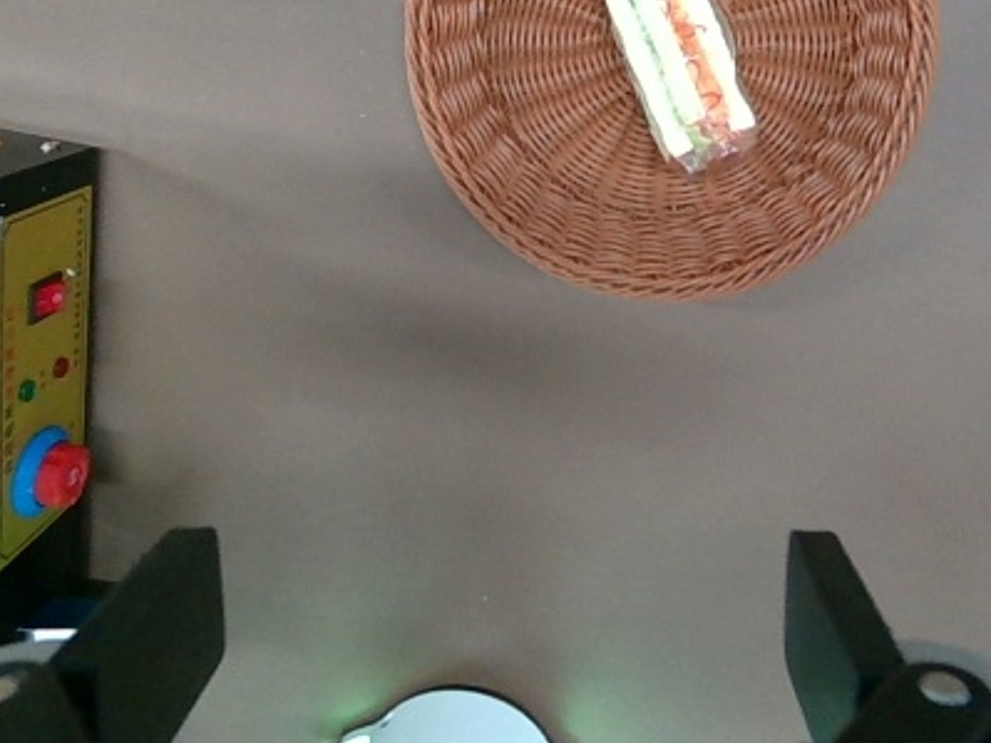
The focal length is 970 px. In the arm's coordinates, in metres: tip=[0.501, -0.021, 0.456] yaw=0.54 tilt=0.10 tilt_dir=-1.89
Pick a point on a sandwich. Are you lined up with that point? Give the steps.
Sandwich: at (676, 48)
Where the gripper would land: (616, 153)
Gap right in the picture ≈ 0.035 m
Gap up in the picture ≈ 0.068 m
Picture right, in the arm's axes = (cos(yaw), sin(yaw)) = (cos(0.54), sin(0.54)) = (0.858, 0.514)
Picture up, in the arm's axes = (-sin(yaw), cos(yaw)) = (-0.514, 0.858)
Move = gap right · picture right + gap up · picture up = 0.035 · (0.858, 0.514) + 0.068 · (-0.514, 0.858) = (-0.005, 0.076) m
Target = tip + move = (0.501, -0.021) + (-0.005, 0.076) = (0.496, 0.055) m
Distance to move = √((-0.005)² + 0.076²) = 0.076 m
Lined up (within 0.02 m)? 0.076 ≥ 0.02, so no
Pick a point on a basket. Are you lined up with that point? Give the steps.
Basket: at (527, 150)
Where the gripper would land: (616, 153)
Gap right in the picture ≈ -0.055 m
Gap up in the picture ≈ 0.002 m
Picture right, in the arm's axes = (cos(yaw), sin(yaw)) = (cos(0.54), sin(0.54)) = (0.858, 0.514)
Picture up, in the arm's axes = (-sin(yaw), cos(yaw)) = (-0.514, 0.858)
Move = gap right · picture right + gap up · picture up = -0.055 · (0.858, 0.514) + 0.002 · (-0.514, 0.858) = (-0.048, -0.027) m
Target = tip + move = (0.501, -0.021) + (-0.048, -0.027) = (0.453, -0.048) m
Distance to move = √((-0.048)² + (-0.027)²) = 0.055 m
Lined up (within 0.02 m)? 0.055 ≥ 0.02, so no
